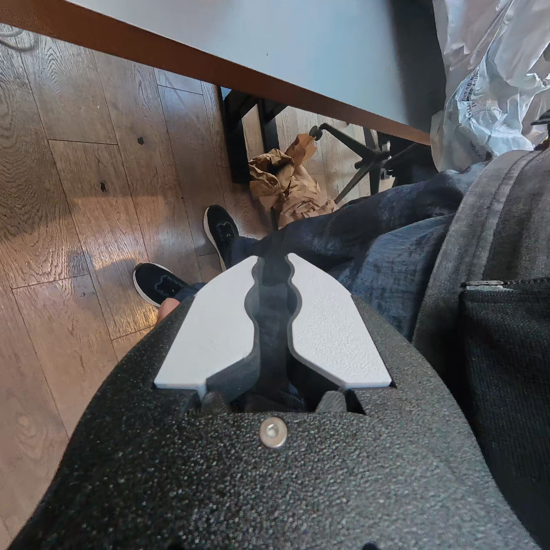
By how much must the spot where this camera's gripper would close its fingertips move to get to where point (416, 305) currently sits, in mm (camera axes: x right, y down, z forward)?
(131, 38, 69)

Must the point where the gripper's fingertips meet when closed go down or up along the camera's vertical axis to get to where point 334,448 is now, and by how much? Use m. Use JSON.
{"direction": "down", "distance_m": 0.045}

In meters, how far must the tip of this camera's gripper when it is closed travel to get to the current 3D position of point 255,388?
0.213

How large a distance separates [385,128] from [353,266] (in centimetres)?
25.6

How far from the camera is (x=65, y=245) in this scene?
66.8 cm

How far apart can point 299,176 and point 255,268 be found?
116.9 centimetres

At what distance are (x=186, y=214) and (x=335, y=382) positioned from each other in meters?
0.920

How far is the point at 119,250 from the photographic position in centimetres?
74.8

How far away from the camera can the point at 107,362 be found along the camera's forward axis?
0.742 metres

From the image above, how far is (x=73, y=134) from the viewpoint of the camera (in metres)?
0.669

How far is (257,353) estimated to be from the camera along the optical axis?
0.073 m

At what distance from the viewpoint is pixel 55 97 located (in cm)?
64.4

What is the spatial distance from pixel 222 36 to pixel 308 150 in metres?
0.991

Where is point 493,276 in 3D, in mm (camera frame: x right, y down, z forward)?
(168, 1, 178)

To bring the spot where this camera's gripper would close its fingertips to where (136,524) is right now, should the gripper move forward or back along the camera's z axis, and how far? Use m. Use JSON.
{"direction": "back", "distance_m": 0.106}

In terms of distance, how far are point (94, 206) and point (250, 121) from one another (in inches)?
28.29

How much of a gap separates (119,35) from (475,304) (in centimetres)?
31.3

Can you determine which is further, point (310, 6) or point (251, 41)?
point (310, 6)

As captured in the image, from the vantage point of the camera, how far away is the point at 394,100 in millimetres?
354

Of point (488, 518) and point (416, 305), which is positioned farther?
point (416, 305)

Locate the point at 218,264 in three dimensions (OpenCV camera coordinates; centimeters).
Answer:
(-23.3, -4.2, 96.1)

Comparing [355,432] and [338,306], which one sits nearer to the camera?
[355,432]

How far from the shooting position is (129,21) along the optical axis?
0.488 ft

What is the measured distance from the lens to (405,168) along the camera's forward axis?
98.5 centimetres

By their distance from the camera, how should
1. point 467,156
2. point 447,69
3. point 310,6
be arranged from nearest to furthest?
point 310,6 → point 447,69 → point 467,156

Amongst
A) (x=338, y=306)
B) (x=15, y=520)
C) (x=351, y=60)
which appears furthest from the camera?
(x=15, y=520)

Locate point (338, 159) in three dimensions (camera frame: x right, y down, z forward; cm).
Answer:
(38.2, -70.1, 139.7)
